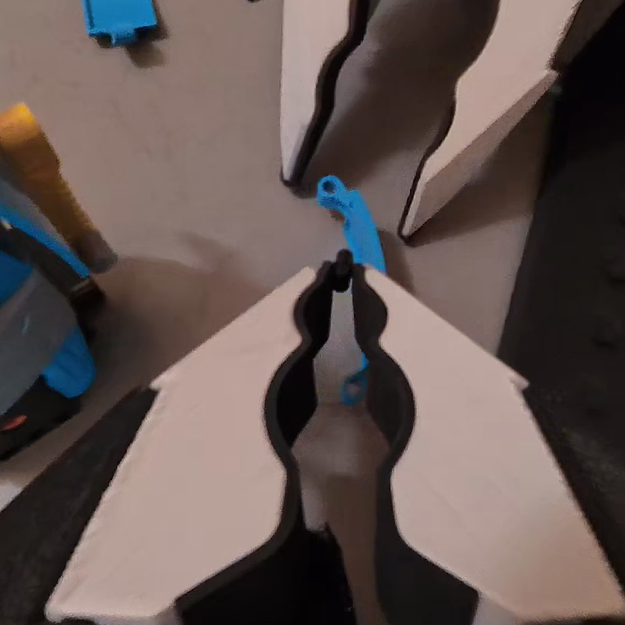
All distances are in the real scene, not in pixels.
dist point (377, 438) to point (312, 440): 0.019 meters
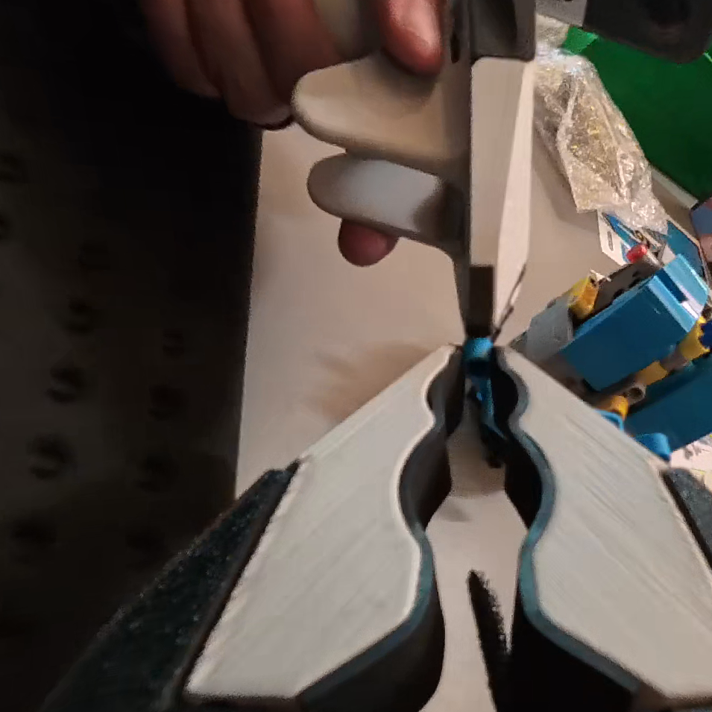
dist point (2, 390) to point (619, 689): 0.162 meters
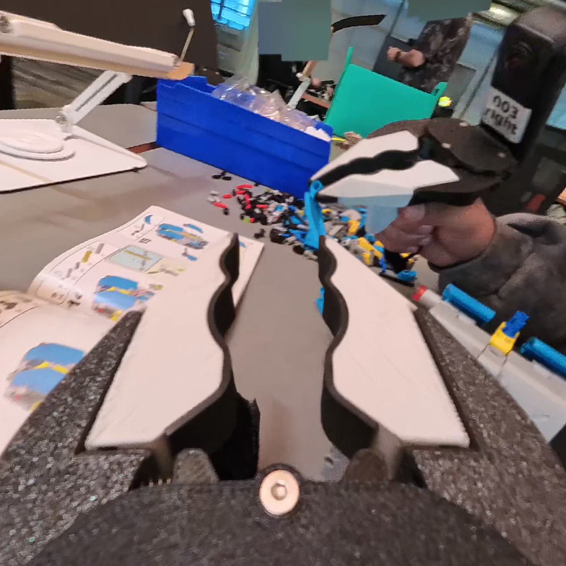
dist the white stand located at (9, 145) to the blue panel located at (313, 220): 0.353 meters
